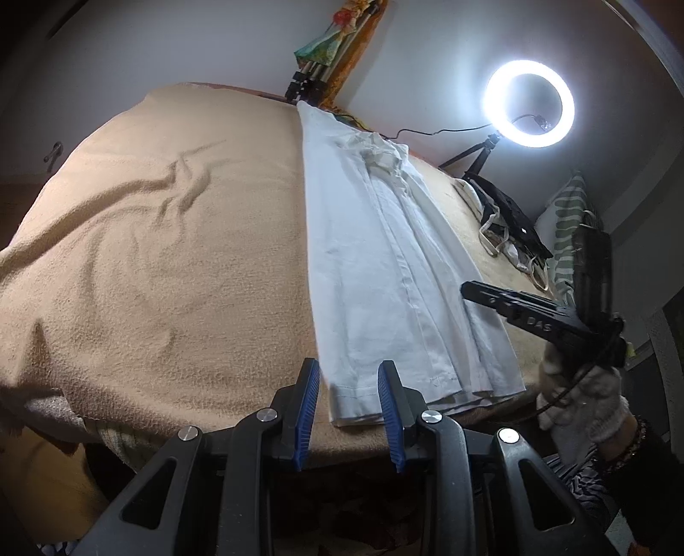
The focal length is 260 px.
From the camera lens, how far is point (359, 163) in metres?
0.341

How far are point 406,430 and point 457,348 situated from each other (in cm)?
15.8

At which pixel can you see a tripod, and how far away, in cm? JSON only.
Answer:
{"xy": [489, 145], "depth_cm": 57.1}

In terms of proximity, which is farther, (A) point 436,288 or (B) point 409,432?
(A) point 436,288

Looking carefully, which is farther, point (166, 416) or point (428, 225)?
point (428, 225)

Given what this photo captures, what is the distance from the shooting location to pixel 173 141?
21.5 cm

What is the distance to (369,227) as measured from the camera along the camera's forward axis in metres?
0.247

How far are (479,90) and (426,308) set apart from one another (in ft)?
2.225

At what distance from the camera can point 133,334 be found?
115mm

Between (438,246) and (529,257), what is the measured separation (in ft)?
1.399

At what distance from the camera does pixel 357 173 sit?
12.47 inches

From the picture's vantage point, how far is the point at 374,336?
0.573 ft

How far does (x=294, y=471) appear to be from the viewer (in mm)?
60

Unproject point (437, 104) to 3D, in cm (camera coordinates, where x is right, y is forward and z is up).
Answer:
(24.7, 52.1, 49.8)

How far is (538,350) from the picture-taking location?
13.34 inches

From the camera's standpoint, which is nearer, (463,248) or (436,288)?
(436,288)

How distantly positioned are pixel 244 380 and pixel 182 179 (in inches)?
7.44

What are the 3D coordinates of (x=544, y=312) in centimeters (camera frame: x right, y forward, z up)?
(15.4, 15.7, -1.3)
